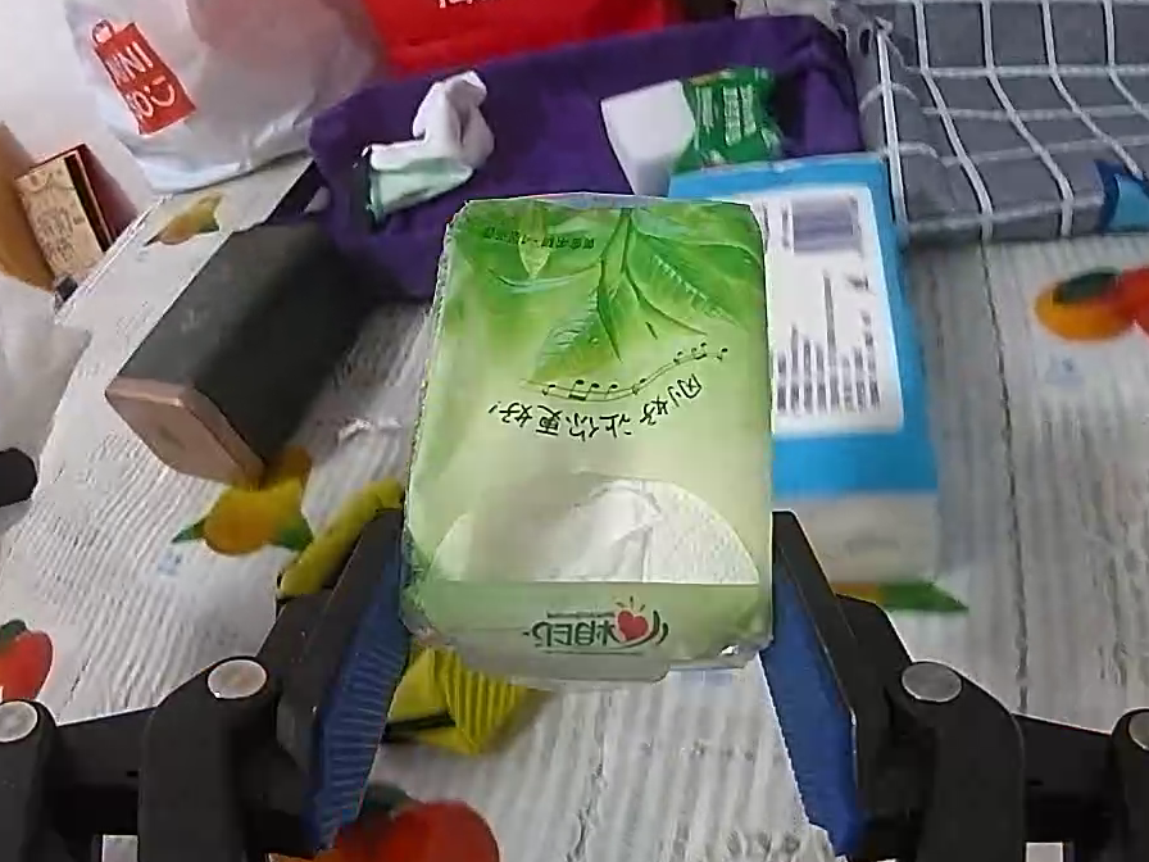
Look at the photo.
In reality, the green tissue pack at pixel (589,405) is 5cm wide.
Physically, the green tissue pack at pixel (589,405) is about 8cm in length.
